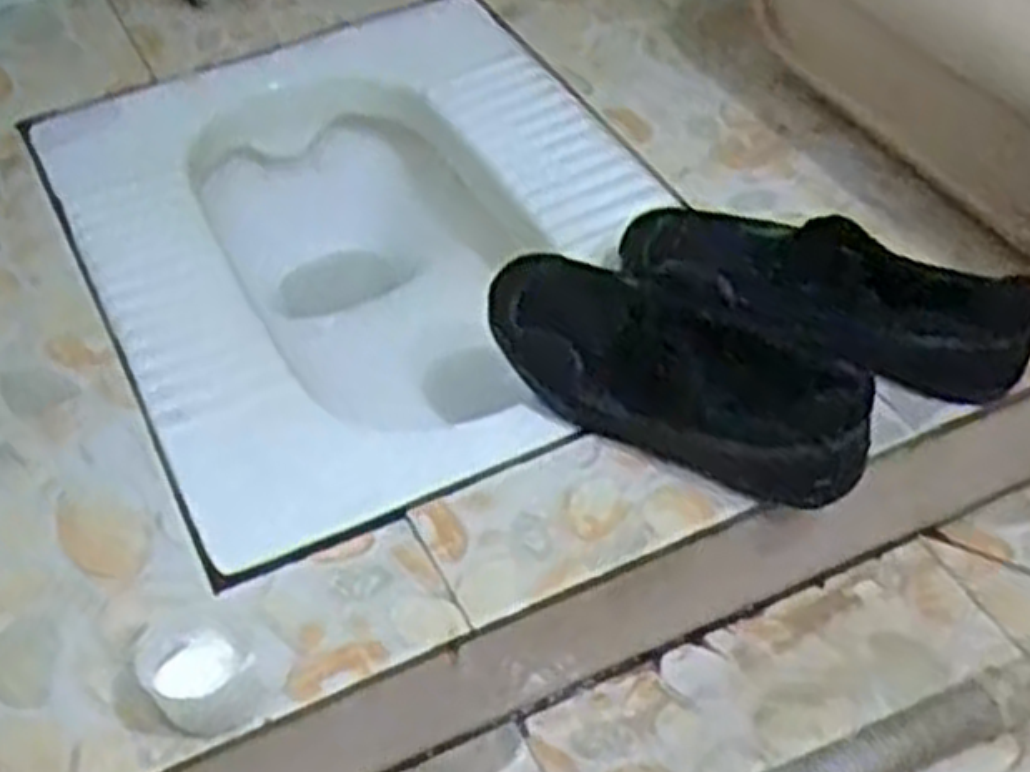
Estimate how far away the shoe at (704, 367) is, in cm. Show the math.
Opposite edges: (487, 306), (867, 459)
Actual size across the view ≈ 24.9 cm
Size in the image = √((867 - 487)² + (459 - 306)²) = 410 px
Focal length ≈ 1310 px
Depth = focal length · actual size / size in the image = 1310 · 24.9 / 410 = 79.6 cm
